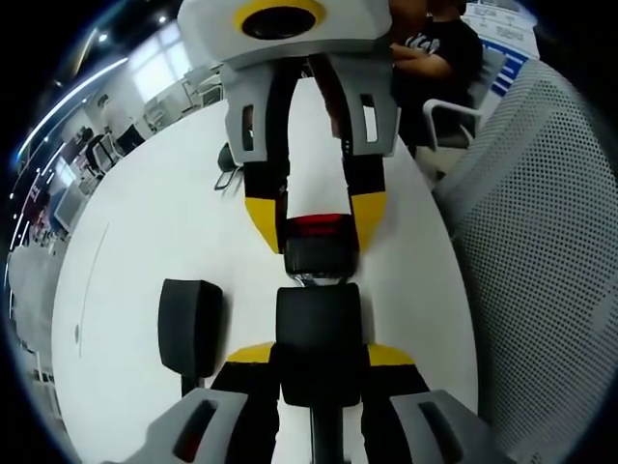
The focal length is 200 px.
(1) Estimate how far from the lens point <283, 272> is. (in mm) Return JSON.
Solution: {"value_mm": 153}
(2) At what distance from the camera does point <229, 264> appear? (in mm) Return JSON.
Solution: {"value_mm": 162}
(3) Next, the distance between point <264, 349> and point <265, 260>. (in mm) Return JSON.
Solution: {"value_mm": 82}
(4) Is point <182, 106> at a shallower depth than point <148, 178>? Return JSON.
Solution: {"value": false}
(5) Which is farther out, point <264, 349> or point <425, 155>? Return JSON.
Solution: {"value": "point <425, 155>"}
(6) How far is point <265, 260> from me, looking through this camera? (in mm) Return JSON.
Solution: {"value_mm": 160}
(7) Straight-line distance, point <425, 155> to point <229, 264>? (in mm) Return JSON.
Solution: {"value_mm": 1343}
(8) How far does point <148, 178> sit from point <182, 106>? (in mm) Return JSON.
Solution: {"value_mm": 3974}
